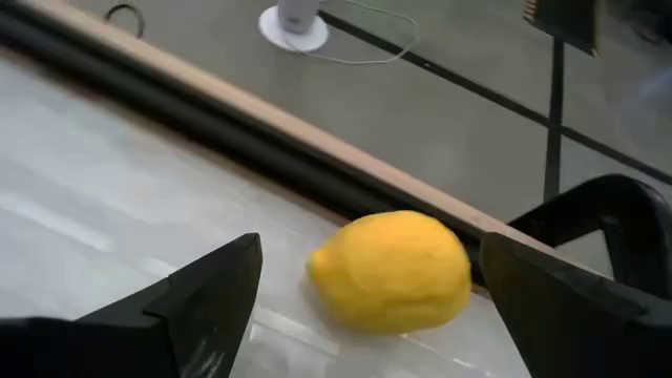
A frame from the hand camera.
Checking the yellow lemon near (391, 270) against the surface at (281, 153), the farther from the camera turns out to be the surface at (281, 153).
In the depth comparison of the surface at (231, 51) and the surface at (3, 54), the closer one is the surface at (3, 54).
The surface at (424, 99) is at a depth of 1.53m.
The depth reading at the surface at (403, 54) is 1.65m.
